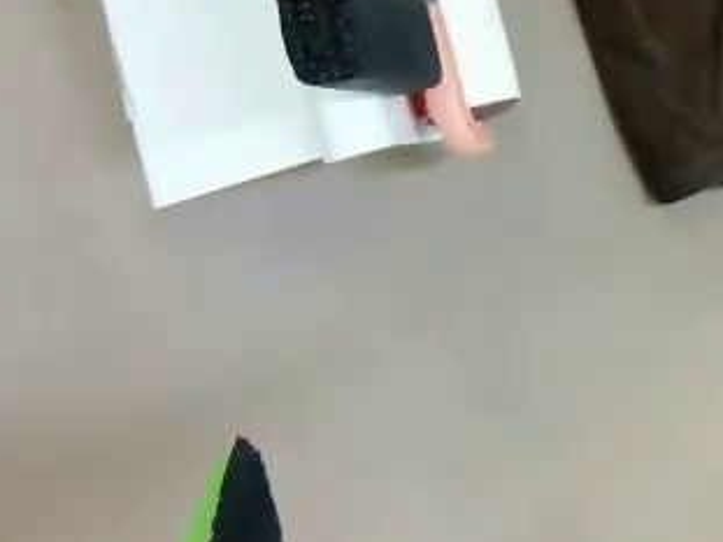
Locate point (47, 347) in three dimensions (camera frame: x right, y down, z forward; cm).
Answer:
(-12.7, 3.3, 32.6)

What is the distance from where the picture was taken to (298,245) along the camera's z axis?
36.4cm

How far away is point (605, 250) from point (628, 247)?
1.6cm

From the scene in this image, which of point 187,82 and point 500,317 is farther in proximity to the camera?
point 500,317

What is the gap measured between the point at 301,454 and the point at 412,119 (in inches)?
6.13

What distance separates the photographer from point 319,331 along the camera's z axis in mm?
368

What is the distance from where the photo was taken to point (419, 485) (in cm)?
38.5

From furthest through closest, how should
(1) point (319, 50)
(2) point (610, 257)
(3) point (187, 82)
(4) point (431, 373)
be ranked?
(2) point (610, 257), (4) point (431, 373), (3) point (187, 82), (1) point (319, 50)

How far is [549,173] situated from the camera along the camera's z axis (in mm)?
412

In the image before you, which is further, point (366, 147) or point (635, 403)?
point (635, 403)

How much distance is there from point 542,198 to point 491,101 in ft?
0.30

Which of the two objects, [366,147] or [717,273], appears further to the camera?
[717,273]

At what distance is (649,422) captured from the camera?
435 millimetres

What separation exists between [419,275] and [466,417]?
71mm

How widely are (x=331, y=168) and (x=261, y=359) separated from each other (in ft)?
0.29

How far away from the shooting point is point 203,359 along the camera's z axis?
349 mm

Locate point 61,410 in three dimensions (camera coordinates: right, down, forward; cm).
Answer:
(-12.2, 5.8, 32.7)

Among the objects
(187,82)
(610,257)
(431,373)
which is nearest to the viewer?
(187,82)

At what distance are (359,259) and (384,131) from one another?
0.10 meters

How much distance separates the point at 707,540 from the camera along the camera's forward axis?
0.45 metres

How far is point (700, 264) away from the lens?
44.9 cm

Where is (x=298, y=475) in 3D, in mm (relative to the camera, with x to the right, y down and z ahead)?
(-28, 90, 364)

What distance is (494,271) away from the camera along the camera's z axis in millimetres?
399
